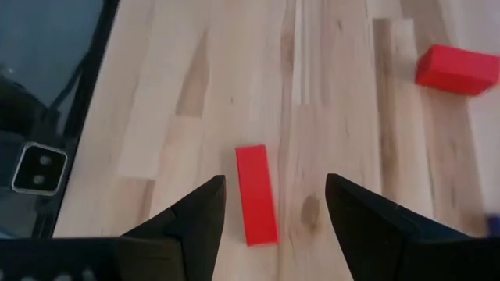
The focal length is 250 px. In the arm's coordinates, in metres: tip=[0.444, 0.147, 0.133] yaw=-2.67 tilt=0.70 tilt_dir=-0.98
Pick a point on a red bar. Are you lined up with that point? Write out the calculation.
Red bar: pixel (256, 193)
Spot straight below the gripper: (281, 207)
Error right in the image: about -0.021 m
Error up in the image: about 0.011 m
Image right, in the arm's axes = (cos(yaw), sin(yaw)) = (cos(-2.67), sin(-2.67)) = (-0.891, -0.454)
Image up, in the arm's axes = (-sin(yaw), cos(yaw)) = (0.454, -0.891)
Move = error right * image right + error up * image up = -0.021 * (-0.891, -0.454) + 0.011 * (0.454, -0.891) = (0.024, 0.000) m
New position = tip + move = (0.444, 0.147) + (0.024, 0.000) = (0.468, 0.147) m
Length of the move = sqrt(0.024^2 + 0.000^2) = 0.024 m
Lined up (within 0.02 m)? 0.024 >= 0.02, so no
